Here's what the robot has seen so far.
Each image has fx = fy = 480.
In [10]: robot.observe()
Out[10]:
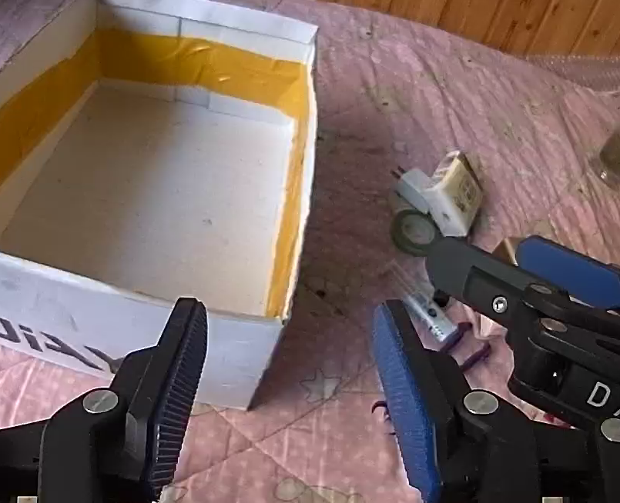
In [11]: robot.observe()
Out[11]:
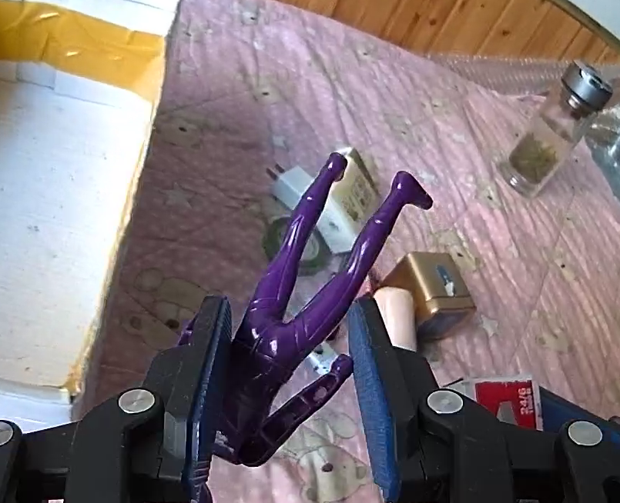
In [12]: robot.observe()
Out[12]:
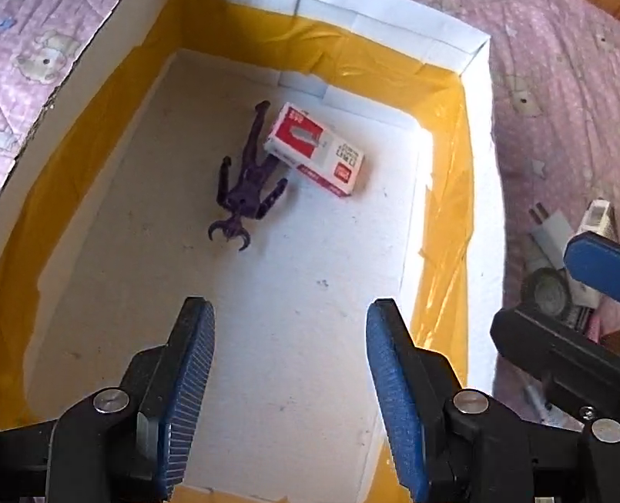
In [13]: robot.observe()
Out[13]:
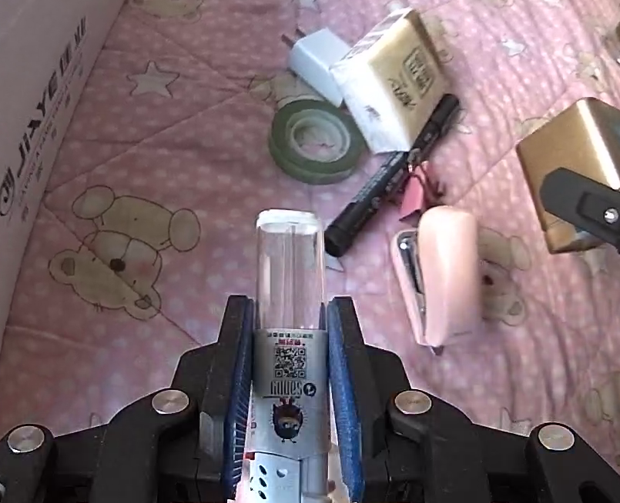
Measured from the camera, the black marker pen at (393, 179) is 0.23 meters away.
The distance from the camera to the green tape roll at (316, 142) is 0.24 meters.
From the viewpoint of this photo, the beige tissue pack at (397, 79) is 0.22 meters away.
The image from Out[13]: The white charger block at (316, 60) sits 0.24 meters from the camera.
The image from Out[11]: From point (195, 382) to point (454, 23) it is 0.79 meters.
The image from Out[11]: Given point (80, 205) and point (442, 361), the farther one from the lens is point (442, 361).
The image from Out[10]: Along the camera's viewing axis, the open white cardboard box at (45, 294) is 0.20 meters out.
